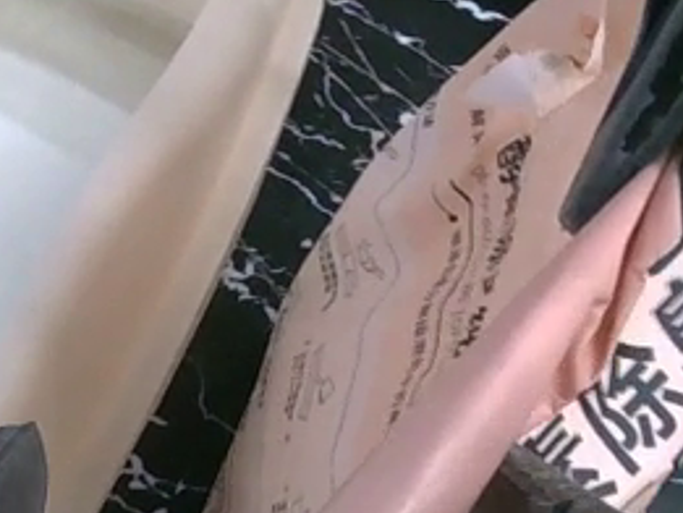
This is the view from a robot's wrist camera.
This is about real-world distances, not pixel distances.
### Can you estimate how far the spot at pixel 85,108 is from the spot at pixel 239,9? Round it.
0.12 meters

### How far does the camera sit from the spot at pixel 260,79? Round it.
0.37 meters

### the spot at pixel 561,506 further than 0.2 meters from cam
Yes or no?
No

### Find the distance between the spot at pixel 85,108 and the camera. Round it.
0.45 meters

### So how far away from us is the spot at pixel 239,9 in this picture? Round it.
0.36 meters

